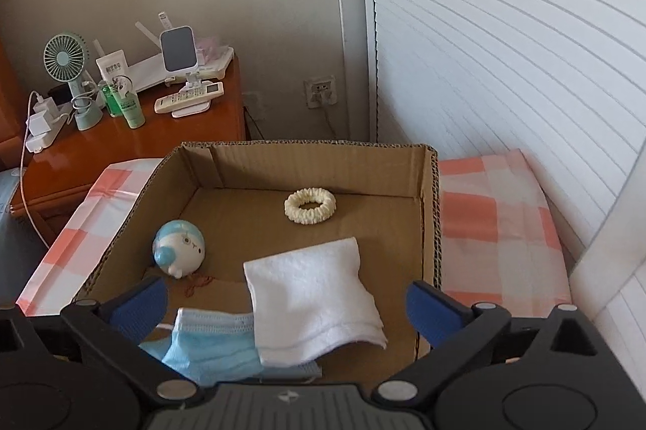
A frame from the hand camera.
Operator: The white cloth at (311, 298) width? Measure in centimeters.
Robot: About 8.6 cm
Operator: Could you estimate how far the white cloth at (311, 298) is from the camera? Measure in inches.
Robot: About 10.3 in
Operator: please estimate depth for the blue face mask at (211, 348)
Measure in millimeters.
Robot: About 219 mm
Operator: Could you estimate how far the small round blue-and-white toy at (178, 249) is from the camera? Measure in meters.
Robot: About 0.297 m
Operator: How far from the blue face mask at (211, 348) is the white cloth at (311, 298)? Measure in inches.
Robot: About 3.2 in
